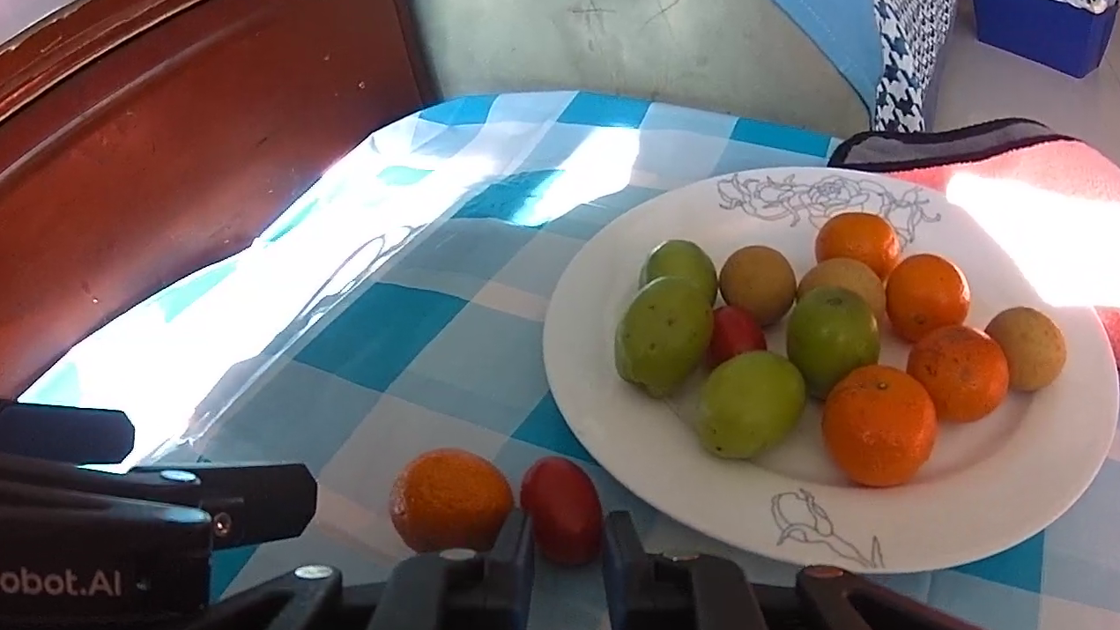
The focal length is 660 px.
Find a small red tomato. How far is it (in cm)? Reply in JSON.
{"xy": [560, 500], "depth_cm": 15.0}
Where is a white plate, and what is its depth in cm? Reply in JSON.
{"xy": [1001, 477], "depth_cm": 15.1}
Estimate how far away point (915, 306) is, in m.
0.190
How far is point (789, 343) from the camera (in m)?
0.188
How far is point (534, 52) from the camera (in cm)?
40.8
